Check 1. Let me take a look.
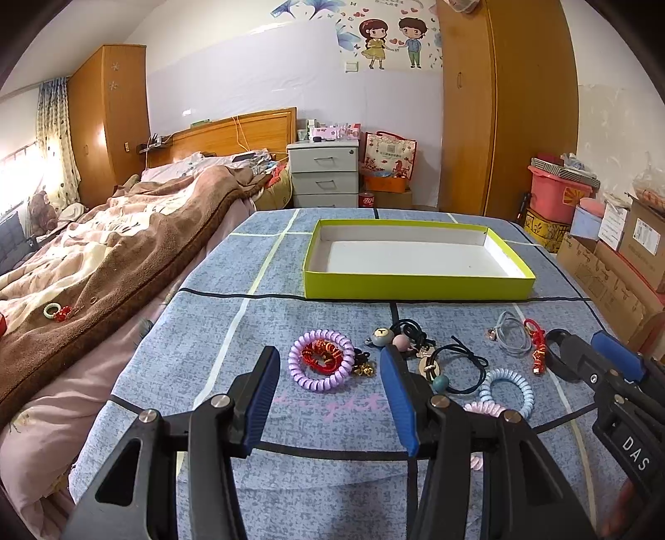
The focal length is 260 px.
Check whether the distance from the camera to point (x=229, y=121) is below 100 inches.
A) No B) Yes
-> B)
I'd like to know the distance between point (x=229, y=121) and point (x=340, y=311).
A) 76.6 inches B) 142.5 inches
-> A)
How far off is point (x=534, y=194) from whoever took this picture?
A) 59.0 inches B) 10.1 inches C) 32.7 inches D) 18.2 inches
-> C)
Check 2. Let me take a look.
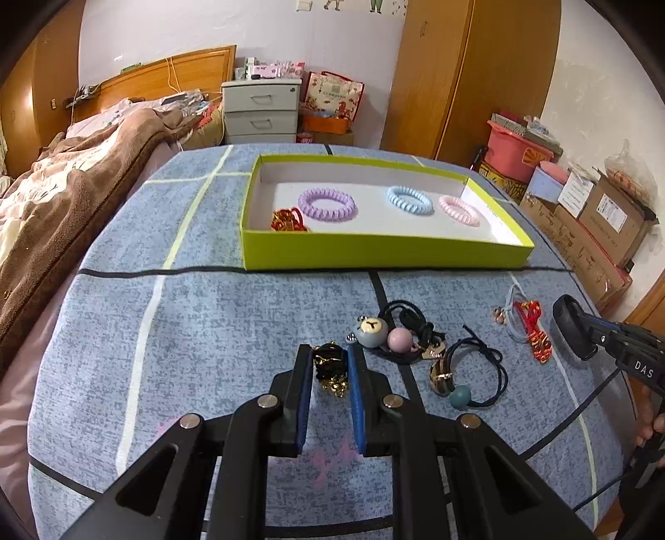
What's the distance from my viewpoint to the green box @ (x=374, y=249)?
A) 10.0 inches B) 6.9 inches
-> B)
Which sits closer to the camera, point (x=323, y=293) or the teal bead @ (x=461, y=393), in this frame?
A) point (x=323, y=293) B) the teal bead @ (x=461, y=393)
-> B)
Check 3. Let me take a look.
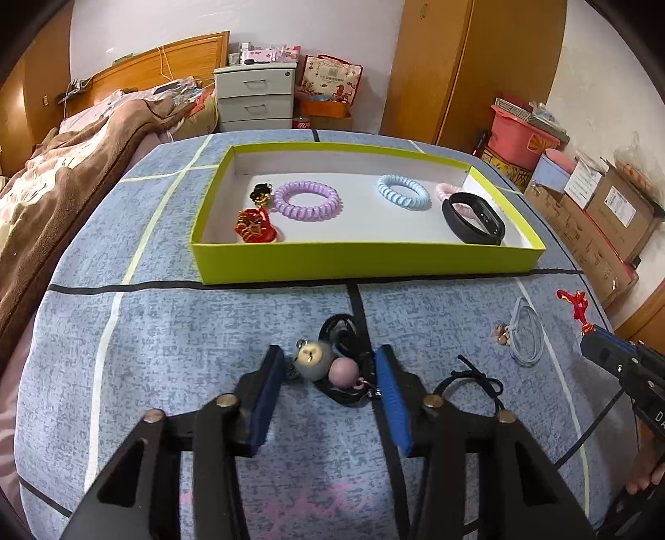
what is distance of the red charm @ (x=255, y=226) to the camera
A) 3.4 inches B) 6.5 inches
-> B)
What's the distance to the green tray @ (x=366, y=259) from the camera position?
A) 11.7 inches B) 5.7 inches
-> B)
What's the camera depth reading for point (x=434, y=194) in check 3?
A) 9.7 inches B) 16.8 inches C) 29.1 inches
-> A)
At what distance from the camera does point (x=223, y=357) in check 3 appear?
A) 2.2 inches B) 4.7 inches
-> B)
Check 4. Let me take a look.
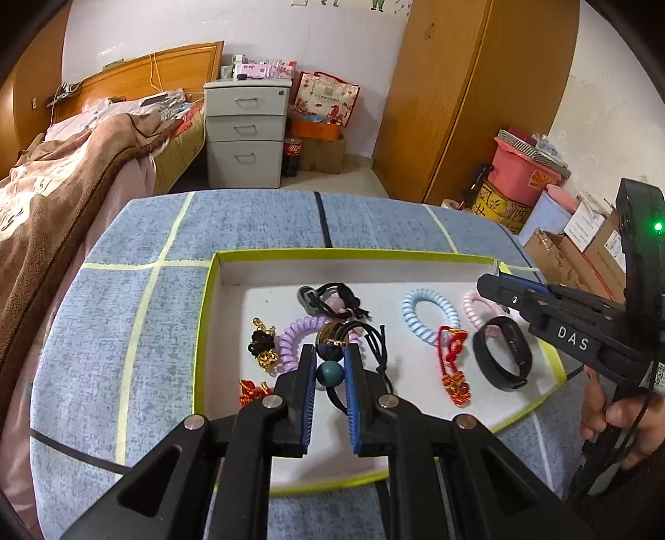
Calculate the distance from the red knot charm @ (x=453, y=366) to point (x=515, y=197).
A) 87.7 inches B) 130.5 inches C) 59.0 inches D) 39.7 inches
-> D)
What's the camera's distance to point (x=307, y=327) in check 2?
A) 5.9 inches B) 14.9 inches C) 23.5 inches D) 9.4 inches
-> A)
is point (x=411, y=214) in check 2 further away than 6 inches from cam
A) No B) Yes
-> B)
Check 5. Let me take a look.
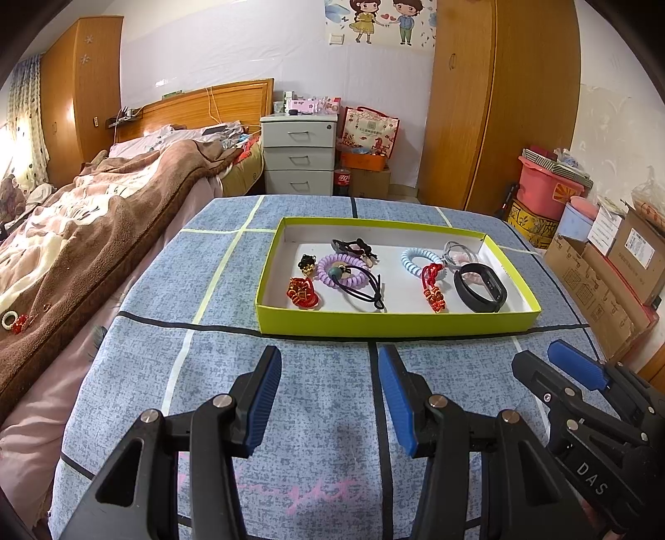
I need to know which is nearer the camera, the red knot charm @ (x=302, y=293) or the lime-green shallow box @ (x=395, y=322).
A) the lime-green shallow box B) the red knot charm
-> A)
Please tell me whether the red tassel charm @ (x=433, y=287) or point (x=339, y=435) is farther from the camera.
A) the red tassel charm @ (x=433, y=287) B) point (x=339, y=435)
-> A)
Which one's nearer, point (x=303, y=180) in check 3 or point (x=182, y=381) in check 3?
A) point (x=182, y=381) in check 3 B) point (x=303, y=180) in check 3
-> A)
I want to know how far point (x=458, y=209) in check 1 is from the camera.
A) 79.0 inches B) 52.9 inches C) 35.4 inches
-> B)
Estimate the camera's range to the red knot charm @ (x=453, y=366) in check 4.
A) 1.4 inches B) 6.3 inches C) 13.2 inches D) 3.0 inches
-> B)
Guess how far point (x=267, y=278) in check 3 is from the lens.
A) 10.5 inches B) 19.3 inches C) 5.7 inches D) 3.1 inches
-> C)
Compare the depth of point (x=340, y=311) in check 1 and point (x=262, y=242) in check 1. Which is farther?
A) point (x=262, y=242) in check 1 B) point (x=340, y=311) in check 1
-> A)
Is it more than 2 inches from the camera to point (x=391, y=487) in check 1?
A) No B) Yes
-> B)
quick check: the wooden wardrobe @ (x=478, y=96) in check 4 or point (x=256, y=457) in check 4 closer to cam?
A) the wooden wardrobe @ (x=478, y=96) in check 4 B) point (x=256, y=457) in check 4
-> B)
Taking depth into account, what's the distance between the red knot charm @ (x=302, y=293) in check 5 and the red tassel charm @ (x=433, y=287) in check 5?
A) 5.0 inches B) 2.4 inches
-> A)
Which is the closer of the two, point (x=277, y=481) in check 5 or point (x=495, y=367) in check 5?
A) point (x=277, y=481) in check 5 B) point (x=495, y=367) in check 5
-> A)
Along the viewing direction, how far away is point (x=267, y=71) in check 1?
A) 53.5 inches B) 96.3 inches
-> A)
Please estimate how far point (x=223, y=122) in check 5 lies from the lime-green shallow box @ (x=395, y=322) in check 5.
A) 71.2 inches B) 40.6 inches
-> A)
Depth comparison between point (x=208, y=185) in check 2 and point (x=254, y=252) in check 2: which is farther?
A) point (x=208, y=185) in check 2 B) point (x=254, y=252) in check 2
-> A)
